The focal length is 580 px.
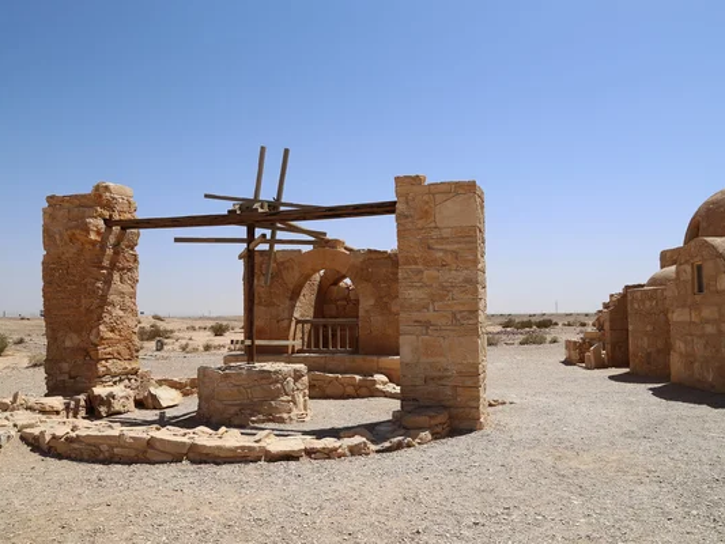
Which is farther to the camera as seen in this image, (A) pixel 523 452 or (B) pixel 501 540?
(A) pixel 523 452

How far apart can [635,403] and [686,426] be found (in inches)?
73.0

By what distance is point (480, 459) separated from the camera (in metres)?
5.45

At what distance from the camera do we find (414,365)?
690 cm

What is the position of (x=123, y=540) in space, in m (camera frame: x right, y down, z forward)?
(-1.59, 1.79, 3.91)

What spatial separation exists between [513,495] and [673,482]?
1.33 meters

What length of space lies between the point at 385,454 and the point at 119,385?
16.2 ft

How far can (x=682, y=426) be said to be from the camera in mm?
6620

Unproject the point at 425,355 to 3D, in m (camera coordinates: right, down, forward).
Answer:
(0.74, 0.98, 6.86)

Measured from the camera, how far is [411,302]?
22.9 ft

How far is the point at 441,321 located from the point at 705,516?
342 centimetres

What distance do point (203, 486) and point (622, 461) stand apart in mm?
3678

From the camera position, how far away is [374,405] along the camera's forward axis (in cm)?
921

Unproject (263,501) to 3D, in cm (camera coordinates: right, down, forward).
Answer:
(-76, 176, 450)

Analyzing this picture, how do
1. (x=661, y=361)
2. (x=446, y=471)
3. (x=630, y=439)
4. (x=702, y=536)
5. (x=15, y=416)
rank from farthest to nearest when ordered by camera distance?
(x=661, y=361) → (x=15, y=416) → (x=630, y=439) → (x=446, y=471) → (x=702, y=536)

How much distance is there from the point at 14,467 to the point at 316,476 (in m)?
3.14

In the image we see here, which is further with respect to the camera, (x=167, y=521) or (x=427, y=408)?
(x=427, y=408)

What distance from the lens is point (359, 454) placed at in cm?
585

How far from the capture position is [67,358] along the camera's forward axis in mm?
8751

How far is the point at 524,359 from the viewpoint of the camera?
16.5 m

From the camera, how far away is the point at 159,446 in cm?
588

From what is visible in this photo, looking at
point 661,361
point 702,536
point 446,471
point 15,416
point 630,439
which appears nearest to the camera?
point 702,536

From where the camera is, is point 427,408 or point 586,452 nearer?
point 586,452
